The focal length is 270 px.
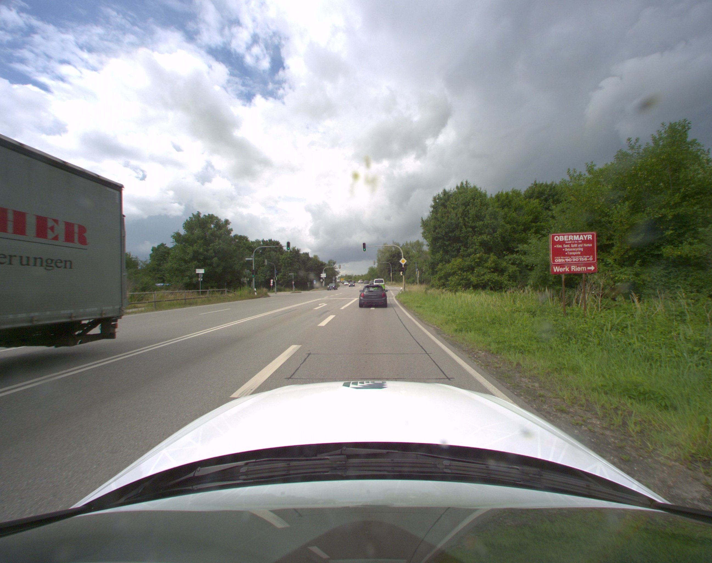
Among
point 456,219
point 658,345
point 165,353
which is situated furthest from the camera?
point 456,219

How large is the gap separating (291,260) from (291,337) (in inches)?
2507

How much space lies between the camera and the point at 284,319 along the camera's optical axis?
11518mm

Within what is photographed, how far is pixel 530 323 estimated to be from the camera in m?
6.99

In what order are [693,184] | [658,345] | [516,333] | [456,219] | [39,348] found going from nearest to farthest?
1. [658,345]
2. [39,348]
3. [516,333]
4. [693,184]
5. [456,219]

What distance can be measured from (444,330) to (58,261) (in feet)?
29.5

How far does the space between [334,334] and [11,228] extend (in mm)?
6528

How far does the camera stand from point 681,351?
157 inches

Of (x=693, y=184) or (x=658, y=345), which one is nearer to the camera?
(x=658, y=345)

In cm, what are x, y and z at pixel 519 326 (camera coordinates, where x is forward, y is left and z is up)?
(735, -438, -126)

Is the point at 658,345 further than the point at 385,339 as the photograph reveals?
No

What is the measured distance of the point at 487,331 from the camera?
7.07 metres

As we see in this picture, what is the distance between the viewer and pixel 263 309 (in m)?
15.8

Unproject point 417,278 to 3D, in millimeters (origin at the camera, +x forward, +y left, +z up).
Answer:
(57932, -12399, 284)

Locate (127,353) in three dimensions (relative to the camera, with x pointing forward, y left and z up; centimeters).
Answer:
(604, 531, -164)

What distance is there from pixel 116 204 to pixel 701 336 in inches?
459

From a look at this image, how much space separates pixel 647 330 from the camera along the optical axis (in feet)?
16.4

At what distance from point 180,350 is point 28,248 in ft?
10.2

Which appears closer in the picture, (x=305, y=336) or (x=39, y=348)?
(x=39, y=348)

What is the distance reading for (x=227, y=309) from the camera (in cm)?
1661

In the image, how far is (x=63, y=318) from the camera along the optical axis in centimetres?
508

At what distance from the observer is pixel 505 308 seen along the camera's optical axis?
31.9 feet

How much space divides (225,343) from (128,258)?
10.1ft
